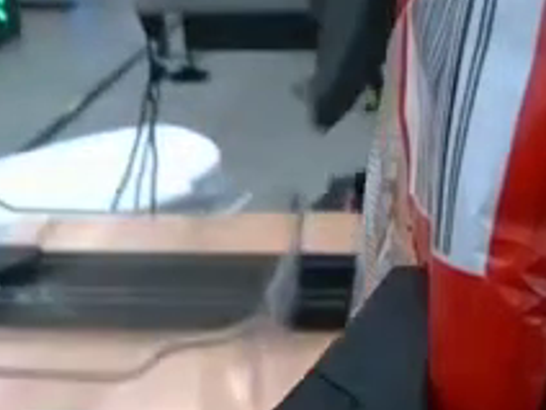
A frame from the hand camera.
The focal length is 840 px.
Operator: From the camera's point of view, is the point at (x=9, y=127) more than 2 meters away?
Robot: Yes.
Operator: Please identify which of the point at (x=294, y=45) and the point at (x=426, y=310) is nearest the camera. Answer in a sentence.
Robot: Pretty sure it's the point at (x=426, y=310).
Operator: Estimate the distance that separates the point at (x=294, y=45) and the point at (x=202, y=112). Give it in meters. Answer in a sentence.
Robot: It's about 2.63 meters.
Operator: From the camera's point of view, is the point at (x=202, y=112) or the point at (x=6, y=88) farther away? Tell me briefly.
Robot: the point at (x=6, y=88)
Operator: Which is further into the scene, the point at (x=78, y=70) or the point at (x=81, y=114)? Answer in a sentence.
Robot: The point at (x=78, y=70) is further away.
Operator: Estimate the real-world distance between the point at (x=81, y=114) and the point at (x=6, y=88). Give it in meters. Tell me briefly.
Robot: Estimated: 0.64 meters.
